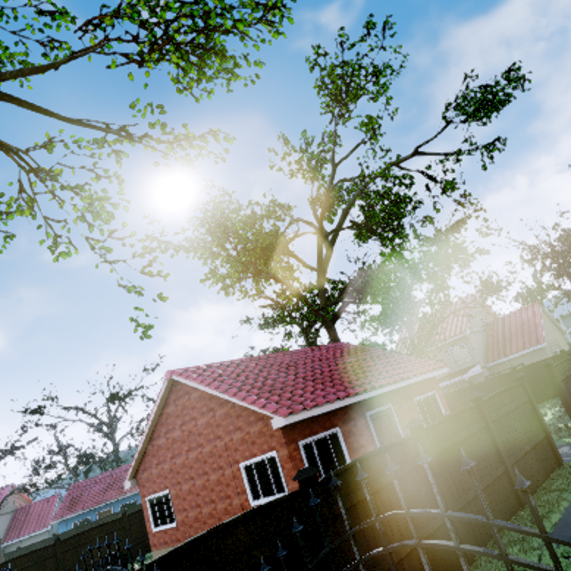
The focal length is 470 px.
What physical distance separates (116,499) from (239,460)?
146ft

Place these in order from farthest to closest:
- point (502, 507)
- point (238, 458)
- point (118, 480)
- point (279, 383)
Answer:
1. point (118, 480)
2. point (279, 383)
3. point (238, 458)
4. point (502, 507)

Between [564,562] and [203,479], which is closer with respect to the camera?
[564,562]

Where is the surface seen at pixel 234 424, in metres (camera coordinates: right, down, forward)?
(-1.65, 4.78, 16.48)

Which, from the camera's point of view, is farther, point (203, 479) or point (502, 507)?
point (203, 479)

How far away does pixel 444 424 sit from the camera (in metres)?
9.40

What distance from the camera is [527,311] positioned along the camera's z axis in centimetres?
3759

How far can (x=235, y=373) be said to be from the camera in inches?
738

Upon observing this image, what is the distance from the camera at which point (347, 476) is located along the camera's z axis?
23.6 feet

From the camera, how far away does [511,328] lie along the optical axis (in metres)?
37.6

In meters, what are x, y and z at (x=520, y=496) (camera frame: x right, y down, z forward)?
(5.22, 4.67, 9.90)

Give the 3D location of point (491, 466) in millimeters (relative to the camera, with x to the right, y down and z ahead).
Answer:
(4515, 3940, 9840)

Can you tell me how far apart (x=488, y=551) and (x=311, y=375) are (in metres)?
17.0

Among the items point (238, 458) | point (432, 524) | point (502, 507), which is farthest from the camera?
point (238, 458)

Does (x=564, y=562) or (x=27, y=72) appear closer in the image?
(x=564, y=562)

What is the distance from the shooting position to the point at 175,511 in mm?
19260

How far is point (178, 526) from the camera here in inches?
752

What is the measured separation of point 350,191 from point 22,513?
55.1m

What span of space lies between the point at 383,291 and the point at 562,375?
49.0 feet

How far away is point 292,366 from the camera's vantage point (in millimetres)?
20215

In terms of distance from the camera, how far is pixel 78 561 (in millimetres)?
24776

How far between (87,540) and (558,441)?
75.7 ft

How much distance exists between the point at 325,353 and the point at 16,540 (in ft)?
174
